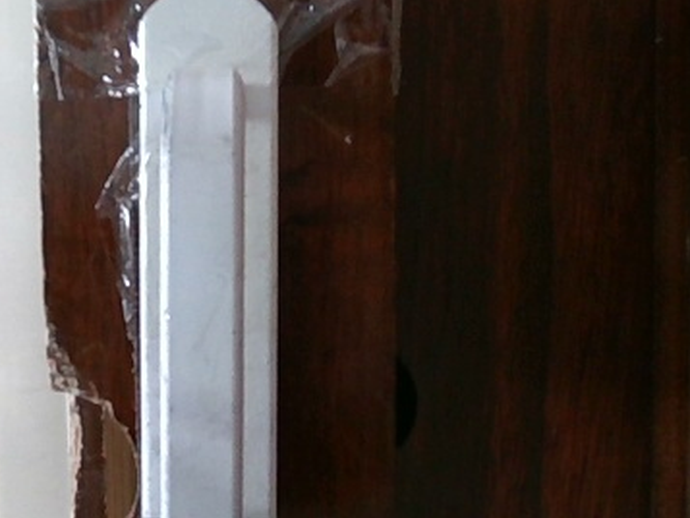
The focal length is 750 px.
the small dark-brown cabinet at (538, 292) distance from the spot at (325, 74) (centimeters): 13
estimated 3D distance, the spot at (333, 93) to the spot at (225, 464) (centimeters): 8
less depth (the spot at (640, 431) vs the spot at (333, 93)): spot at (333, 93)
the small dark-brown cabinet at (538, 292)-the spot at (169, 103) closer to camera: spot at (169, 103)
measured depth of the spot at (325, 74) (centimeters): 16
